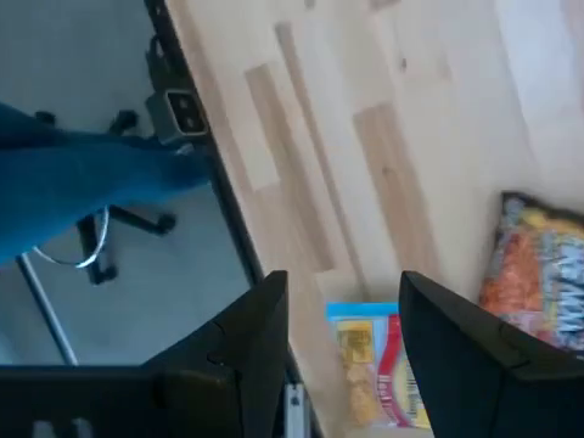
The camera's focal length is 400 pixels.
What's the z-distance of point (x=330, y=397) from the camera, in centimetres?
43.8
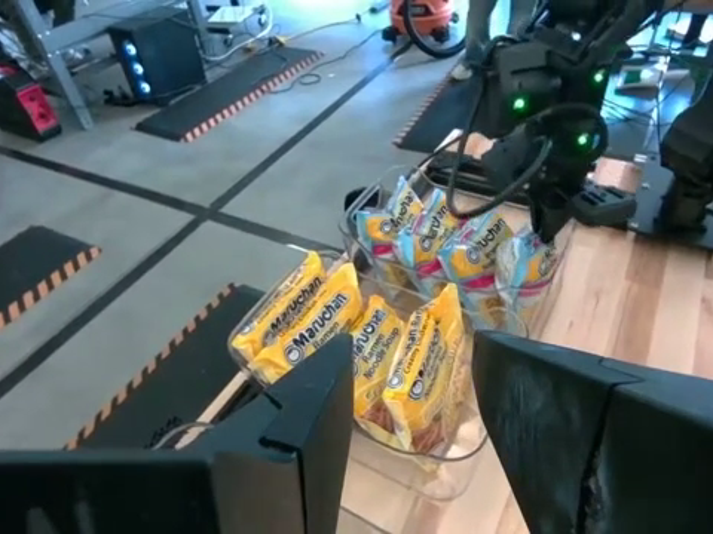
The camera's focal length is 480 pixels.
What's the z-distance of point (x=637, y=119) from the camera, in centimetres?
257.7
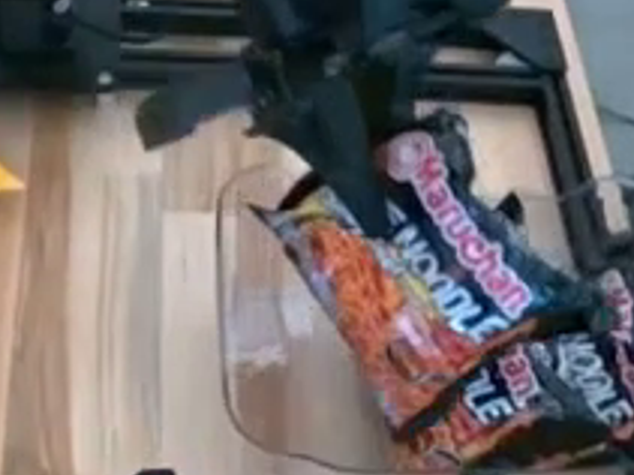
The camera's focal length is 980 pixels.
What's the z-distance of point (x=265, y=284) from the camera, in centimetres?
61.6
